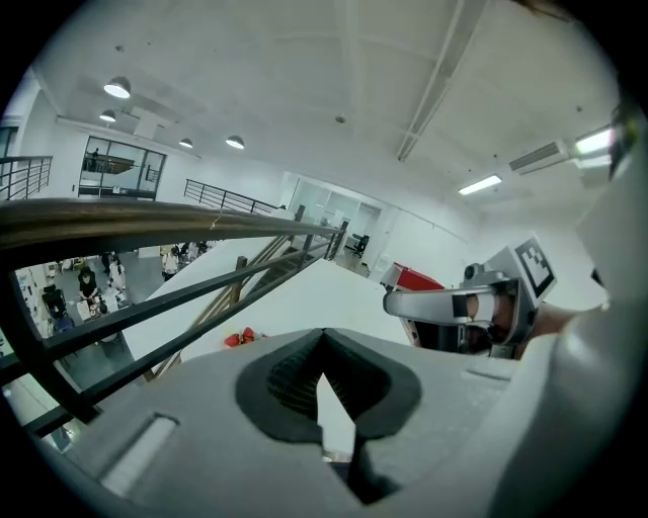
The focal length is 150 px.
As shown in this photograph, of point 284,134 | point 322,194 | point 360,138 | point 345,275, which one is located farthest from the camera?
point 322,194

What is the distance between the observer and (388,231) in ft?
14.269

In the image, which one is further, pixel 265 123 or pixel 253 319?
pixel 265 123

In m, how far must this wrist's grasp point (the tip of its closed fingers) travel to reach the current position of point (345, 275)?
1.059

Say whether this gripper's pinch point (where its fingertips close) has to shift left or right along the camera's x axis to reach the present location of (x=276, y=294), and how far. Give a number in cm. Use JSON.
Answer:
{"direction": "left", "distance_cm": 18.7}

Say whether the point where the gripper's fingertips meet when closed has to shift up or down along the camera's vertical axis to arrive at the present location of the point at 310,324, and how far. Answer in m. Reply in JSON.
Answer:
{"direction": "down", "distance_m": 0.174}

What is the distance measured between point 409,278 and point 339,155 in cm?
387.3

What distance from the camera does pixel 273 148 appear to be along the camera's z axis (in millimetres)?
4311

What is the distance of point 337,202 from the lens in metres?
6.212

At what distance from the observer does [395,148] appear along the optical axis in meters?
3.326

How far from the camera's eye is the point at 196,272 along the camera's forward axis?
6.199 ft

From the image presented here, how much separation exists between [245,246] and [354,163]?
11.984 ft

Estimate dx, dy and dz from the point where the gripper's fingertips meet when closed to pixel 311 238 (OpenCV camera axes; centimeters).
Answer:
(-11.0, -20.8, 122.3)

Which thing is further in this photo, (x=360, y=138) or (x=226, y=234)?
(x=360, y=138)

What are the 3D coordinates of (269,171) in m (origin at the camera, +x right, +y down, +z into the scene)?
(-1.896, -3.025, 4.907)

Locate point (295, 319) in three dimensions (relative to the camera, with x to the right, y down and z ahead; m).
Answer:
(-0.091, 0.209, 0.476)

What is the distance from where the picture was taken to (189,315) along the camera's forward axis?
6.185ft

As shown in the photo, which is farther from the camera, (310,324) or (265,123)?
(265,123)

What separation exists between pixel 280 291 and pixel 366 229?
6.600 m

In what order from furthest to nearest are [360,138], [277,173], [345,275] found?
[277,173]
[360,138]
[345,275]

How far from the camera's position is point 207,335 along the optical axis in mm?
279

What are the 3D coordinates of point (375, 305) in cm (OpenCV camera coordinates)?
(30.1, 28.5, 83.4)

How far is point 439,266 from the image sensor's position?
3.830 m

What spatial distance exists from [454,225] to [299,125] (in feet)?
18.187

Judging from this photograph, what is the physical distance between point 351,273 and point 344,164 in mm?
3947

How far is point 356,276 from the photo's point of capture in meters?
1.245

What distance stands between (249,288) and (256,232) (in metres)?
3.088
